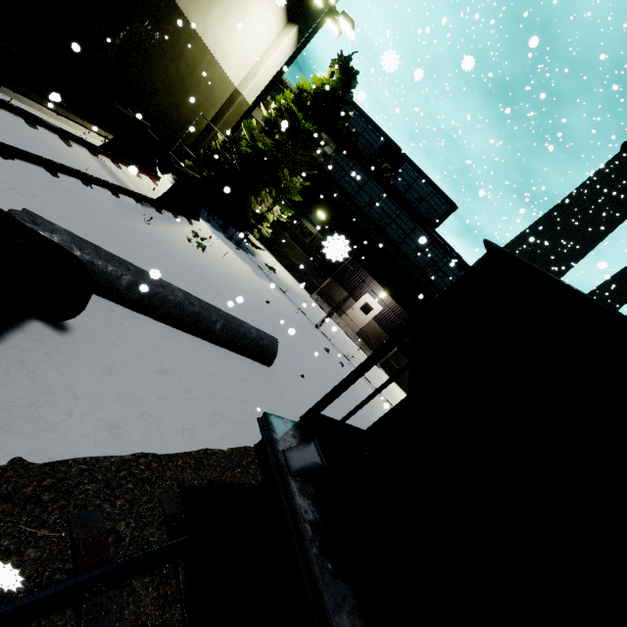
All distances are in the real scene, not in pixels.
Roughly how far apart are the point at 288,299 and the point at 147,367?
1002 cm

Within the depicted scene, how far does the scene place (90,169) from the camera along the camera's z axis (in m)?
8.37

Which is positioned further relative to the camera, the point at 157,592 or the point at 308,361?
the point at 308,361

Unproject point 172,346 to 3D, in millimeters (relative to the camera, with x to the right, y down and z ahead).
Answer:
(-2568, 599, 5727)

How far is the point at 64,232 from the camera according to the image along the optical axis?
4898 millimetres

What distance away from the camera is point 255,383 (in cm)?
694

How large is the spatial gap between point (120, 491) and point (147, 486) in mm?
299

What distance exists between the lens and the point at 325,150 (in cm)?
1836

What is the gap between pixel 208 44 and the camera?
40.5 feet

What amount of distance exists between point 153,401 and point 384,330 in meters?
18.0

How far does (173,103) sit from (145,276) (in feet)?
37.7

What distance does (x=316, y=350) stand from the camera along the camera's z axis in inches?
480

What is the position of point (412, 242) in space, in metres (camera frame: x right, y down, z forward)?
(5.79, -4.13, 18.25)

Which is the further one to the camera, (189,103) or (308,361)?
(189,103)

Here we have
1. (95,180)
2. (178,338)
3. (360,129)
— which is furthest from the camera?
(360,129)

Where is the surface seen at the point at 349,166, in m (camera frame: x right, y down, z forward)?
(2.08, -8.59, 18.27)

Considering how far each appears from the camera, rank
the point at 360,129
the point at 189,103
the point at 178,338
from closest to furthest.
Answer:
the point at 178,338, the point at 189,103, the point at 360,129

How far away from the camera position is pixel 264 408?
650 centimetres

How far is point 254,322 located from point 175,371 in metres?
4.27

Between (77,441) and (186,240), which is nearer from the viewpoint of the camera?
(77,441)

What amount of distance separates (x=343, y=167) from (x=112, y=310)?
1641 centimetres

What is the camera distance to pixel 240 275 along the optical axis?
11.8 meters

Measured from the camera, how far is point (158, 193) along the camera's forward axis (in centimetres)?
1121
